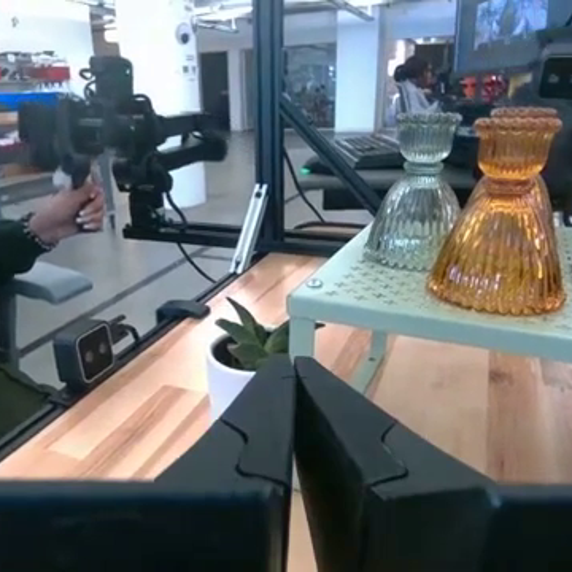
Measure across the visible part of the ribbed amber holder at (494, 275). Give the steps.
Physical size ≈ 9.4 cm
Opposite edges: (496, 118), (496, 312)
Size in pixels = 312 − 118 = 194 px
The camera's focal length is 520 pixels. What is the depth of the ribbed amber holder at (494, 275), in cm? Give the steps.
Depth = focal length × physical size ÷ size in pixels = 520 × 9.4 ÷ 194 = 25.2 cm
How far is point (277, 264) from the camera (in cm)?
76.0
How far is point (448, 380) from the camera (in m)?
0.451
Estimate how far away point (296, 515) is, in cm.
31.6
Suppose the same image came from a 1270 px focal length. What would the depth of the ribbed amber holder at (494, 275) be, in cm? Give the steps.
Depth = focal length × physical size ÷ size in pixels = 1270 × 9.4 ÷ 194 = 61.5 cm
